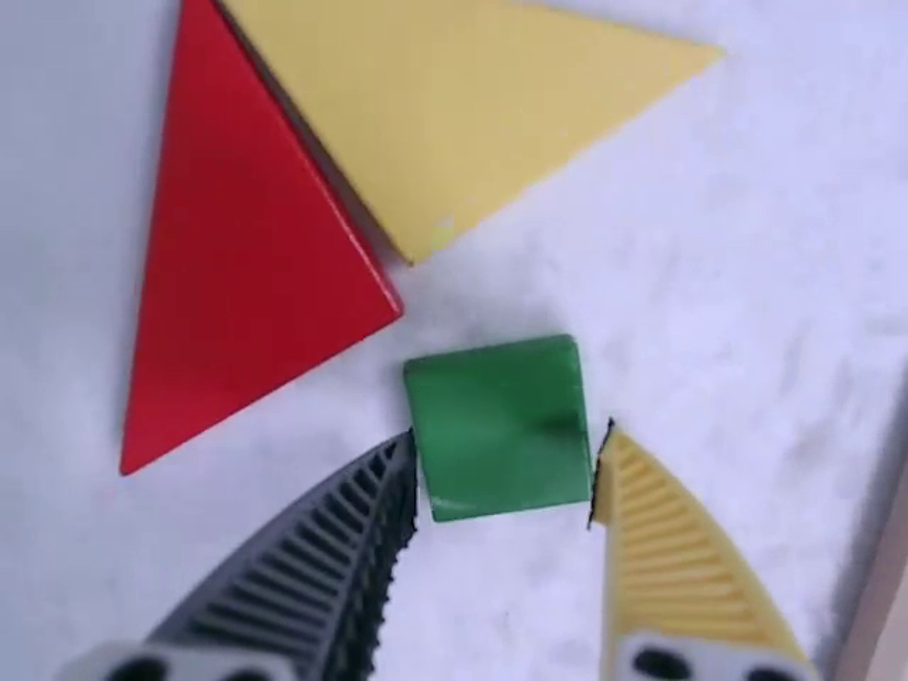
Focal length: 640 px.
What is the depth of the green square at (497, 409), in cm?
13.9
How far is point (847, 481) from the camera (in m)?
0.147
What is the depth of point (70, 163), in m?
0.125
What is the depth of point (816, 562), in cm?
15.3
